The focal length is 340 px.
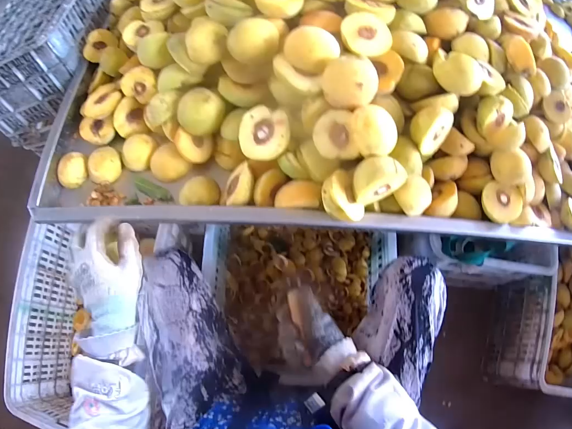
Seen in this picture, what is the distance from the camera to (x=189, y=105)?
0.43 metres

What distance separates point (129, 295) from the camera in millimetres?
332

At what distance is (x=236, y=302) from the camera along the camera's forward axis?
2.319 feet

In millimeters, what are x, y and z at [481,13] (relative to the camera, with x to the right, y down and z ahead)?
(284, -310, 374)

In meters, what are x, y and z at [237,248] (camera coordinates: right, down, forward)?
(-0.106, 0.074, 0.730)

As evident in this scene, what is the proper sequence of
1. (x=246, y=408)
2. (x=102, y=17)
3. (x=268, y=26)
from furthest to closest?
(x=102, y=17), (x=246, y=408), (x=268, y=26)

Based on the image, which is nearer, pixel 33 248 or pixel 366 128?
pixel 366 128

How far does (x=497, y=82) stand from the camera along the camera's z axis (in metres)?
0.37

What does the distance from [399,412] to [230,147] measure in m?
0.42

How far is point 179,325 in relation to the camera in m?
0.45

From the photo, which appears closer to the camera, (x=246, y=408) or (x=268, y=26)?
(x=268, y=26)

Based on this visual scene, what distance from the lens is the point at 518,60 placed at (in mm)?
370

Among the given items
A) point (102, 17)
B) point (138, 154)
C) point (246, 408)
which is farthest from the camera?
point (102, 17)

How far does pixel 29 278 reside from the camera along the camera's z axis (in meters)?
0.59

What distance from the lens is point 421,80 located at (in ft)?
1.30

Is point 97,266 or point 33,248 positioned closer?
point 97,266

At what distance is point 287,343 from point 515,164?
0.41 metres

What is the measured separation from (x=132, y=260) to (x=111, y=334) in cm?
8.4

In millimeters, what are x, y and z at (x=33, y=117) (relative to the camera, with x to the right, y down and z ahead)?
(-592, -253, 616)

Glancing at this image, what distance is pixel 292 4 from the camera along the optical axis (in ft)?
1.24

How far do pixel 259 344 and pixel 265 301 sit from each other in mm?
97

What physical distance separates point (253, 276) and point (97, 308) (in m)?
0.42

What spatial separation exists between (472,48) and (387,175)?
254 mm
